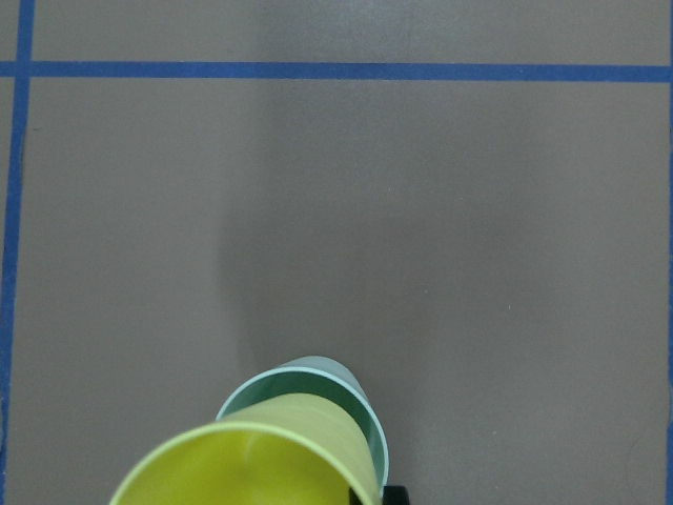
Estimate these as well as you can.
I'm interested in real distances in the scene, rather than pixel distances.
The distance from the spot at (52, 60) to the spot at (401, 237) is 0.24 m.
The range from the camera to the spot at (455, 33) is 0.29 m.
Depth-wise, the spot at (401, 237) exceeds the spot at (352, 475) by 0.16 m.
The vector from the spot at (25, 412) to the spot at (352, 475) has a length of 0.26 m.
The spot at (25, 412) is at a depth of 0.29 m.
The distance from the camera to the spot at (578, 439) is 0.28 m.
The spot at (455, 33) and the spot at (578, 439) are 0.25 m apart.
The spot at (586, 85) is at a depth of 0.29 m.
